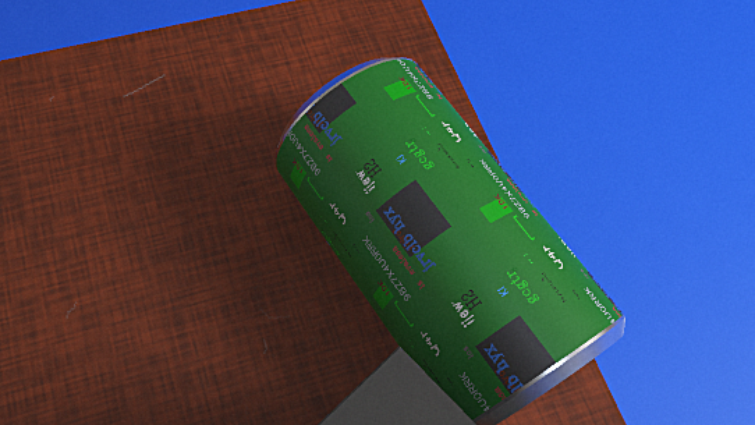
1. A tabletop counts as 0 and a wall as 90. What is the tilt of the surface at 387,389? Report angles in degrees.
0°
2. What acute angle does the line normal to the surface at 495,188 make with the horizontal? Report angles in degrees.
66°
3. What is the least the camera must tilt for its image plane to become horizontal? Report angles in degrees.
27°
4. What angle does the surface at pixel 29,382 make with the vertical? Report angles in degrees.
90°
